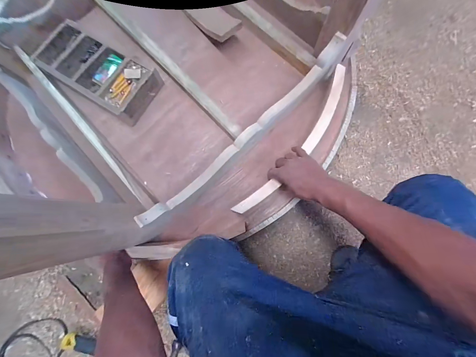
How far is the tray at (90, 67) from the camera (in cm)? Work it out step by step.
Edge pixels: (49, 36), (151, 101)
True size ≈ 38.6 cm
Apparent size = √((151 - 49)² + (101 - 36)²) = 121 px
Focal length ≈ 210 px
Depth = focal length × true size / apparent size = 210 × 38.6 / 121 = 67.0 cm
